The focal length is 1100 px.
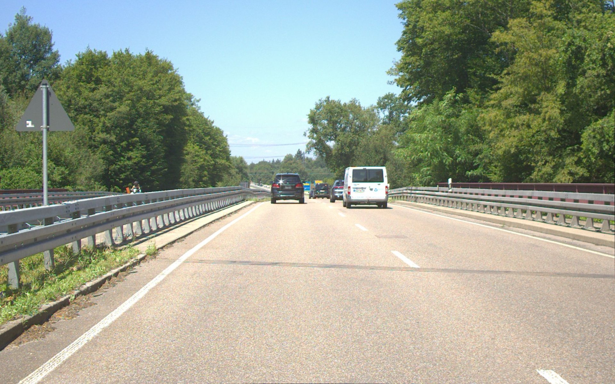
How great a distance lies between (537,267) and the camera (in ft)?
51.2

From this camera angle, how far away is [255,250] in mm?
19204

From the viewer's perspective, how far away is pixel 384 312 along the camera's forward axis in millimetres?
11060

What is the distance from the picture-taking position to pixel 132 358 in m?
8.57

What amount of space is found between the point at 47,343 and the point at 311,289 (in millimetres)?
4429

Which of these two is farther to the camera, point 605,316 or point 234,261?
point 234,261

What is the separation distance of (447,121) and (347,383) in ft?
166

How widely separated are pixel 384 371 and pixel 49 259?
8.54m

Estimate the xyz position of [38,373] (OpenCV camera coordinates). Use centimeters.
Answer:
(-193, 133, 793)

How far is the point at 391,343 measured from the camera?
912 cm

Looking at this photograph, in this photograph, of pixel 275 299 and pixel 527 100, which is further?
pixel 527 100

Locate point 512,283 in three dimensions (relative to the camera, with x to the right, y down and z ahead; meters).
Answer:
(2.56, 1.17, 13.57)

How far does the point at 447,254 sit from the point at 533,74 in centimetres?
3815

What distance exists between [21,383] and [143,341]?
198 cm

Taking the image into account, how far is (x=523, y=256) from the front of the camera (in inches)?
697

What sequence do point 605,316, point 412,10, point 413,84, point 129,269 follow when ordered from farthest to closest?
point 413,84
point 412,10
point 129,269
point 605,316

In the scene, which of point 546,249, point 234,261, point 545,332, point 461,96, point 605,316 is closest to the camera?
point 545,332

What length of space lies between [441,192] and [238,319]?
44.6m

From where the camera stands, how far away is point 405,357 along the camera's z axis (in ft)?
28.0

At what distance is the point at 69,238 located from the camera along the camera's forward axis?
14.5 m

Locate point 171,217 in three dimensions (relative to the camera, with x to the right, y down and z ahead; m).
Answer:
(-3.46, 0.74, 28.34)

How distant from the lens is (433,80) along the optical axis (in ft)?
224

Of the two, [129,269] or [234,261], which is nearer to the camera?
[129,269]
